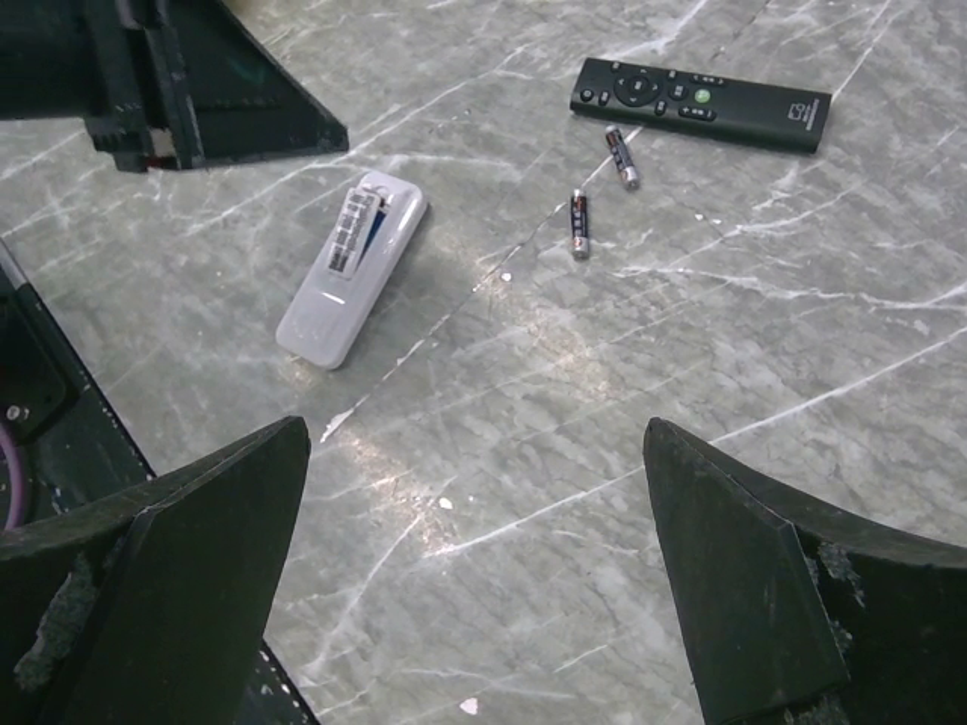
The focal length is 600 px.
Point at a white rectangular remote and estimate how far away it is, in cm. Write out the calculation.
Location: (381, 215)
Edges: (305, 357), (398, 179)
Apparent span = sqrt((398 - 305)**2 + (357 - 179)**2) = 201 px
Real span ~ 12.9 cm
Distance from the camera = focal length * real span / apparent span = 600 * 12.9 / 201 = 38.5 cm
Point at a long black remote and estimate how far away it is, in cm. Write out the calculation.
Location: (727, 109)
Edges: (576, 84), (824, 124)
Apparent span = sqrt((824 - 576)**2 + (124 - 84)**2) = 251 px
Real span ~ 15.0 cm
Distance from the camera = focal length * real span / apparent span = 600 * 15.0 / 251 = 35.9 cm
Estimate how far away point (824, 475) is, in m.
0.307
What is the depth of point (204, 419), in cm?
39.4
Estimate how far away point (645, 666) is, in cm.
30.2
